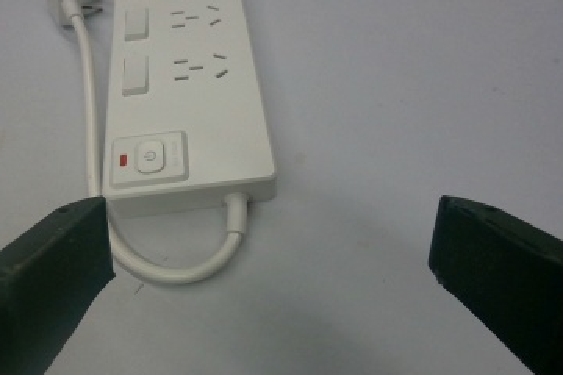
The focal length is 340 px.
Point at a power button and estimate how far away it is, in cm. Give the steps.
Pixel: (149, 157)
Opposite edges: (135, 156), (163, 156)
Size in pixels = 163 − 135 = 28 px
Physical size ≈ 1.4 cm
Distance from the camera = focal length × physical size / size in pixels = 340 × 1.4 / 28 = 17.0 cm
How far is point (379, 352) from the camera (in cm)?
15.1
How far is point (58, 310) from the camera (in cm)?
7.0
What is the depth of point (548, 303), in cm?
6.3
